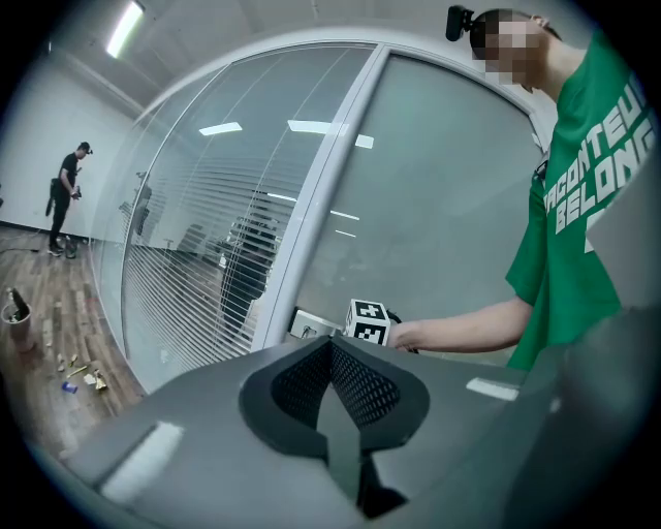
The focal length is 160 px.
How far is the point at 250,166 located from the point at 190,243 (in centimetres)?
31.6

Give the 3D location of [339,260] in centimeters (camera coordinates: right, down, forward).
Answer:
(2.1, -0.2, 37.3)

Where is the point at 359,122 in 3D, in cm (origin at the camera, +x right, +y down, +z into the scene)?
(8.6, -40.7, 36.1)

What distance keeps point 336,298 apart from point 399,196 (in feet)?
0.983

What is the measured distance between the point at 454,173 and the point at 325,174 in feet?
1.217

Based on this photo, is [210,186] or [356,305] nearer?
[356,305]

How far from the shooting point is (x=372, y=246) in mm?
363

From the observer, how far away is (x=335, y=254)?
375mm

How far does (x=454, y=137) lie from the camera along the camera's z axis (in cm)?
34.3

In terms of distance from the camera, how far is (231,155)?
0.410 metres

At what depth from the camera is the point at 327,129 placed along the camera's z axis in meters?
0.357

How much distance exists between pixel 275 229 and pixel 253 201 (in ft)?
0.368

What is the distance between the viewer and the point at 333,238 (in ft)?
1.241

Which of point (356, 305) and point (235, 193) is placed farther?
point (235, 193)

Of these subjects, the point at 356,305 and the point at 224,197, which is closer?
the point at 356,305

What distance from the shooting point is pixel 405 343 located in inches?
10.16

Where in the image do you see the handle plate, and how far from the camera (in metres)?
[309,324], 0.366 metres

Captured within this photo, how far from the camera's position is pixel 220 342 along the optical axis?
37.5cm
